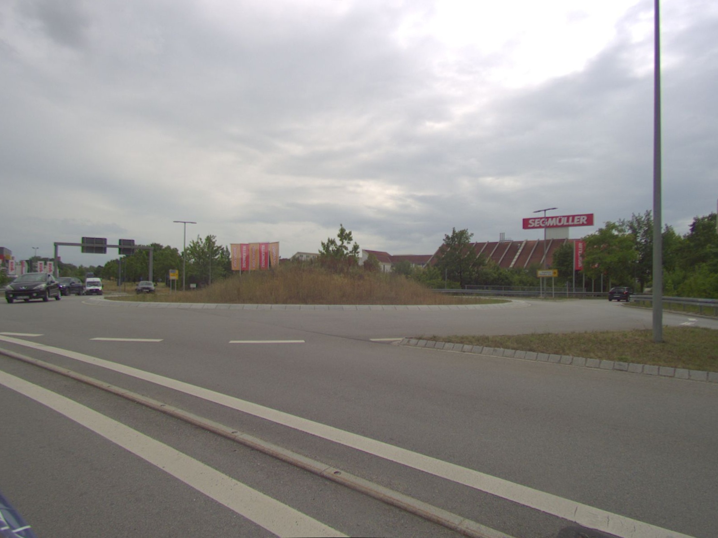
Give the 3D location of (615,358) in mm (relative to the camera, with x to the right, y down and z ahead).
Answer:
(4082, 1393, 7328)

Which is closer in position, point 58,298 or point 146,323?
point 146,323

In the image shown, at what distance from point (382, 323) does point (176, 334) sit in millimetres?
5586

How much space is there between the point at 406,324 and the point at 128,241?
6000cm

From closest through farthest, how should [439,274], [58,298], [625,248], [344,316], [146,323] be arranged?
[146,323]
[344,316]
[58,298]
[439,274]
[625,248]

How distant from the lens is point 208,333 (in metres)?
10.3

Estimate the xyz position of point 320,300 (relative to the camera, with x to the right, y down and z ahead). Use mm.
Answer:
(-1822, 1435, 21011)

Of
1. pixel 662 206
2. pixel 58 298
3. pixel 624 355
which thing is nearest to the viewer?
pixel 624 355

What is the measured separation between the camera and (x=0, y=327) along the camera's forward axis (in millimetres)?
11260

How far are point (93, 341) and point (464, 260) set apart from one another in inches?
2230

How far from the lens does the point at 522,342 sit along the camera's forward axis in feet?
29.9

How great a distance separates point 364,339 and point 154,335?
4.82 m

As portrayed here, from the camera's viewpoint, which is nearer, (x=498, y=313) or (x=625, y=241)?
(x=498, y=313)

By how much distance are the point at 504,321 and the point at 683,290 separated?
24.3 meters

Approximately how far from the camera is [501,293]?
49.1m

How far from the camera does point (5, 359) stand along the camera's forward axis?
7.08 meters

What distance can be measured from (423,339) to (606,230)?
61955mm

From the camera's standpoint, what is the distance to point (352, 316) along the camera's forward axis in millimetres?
14900

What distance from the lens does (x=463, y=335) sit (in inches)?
429

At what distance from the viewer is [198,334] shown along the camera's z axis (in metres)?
10.4

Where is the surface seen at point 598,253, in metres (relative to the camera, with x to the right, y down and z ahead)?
(31.63, -1.96, 60.67)

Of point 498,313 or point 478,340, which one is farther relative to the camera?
point 498,313

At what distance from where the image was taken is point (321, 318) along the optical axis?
14059 mm
